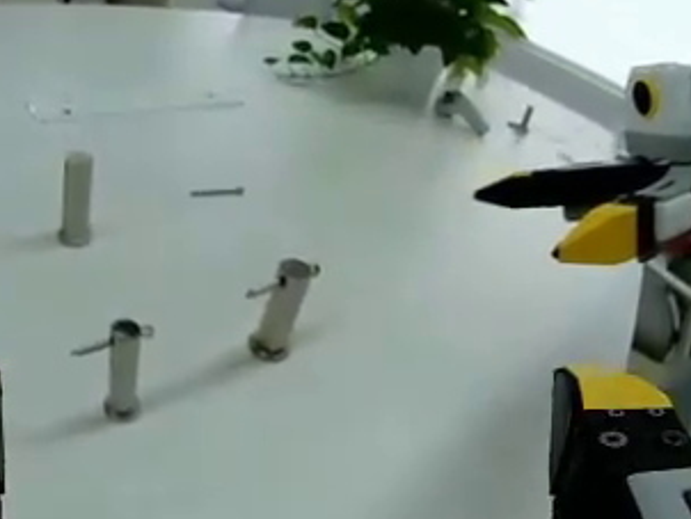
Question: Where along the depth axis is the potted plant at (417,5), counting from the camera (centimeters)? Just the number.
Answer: 79.8

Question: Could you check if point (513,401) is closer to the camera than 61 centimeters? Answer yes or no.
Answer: Yes

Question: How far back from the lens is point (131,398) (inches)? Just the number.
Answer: 8.5

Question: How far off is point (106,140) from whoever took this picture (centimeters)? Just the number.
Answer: 42.5

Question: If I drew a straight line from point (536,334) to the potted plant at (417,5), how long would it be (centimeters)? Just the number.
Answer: 65.9

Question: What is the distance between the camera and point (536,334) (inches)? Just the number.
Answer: 15.9

